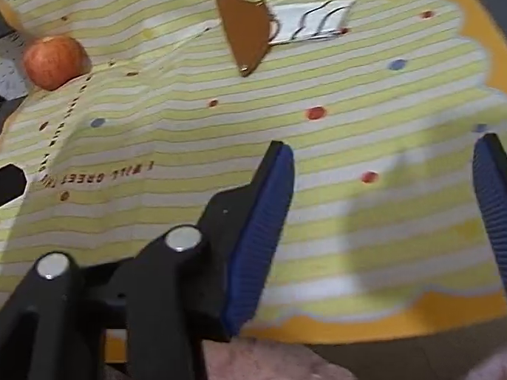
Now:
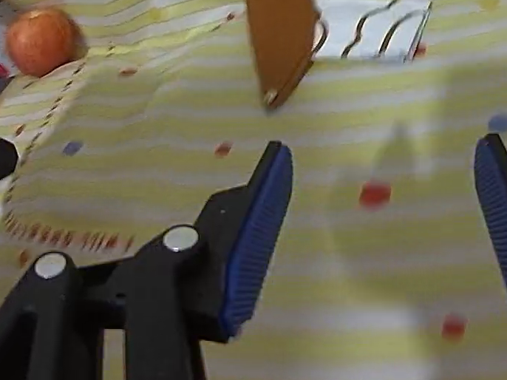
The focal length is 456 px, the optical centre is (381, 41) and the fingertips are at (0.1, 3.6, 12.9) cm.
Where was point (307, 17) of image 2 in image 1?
[266, 19]
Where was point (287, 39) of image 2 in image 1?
[253, 38]
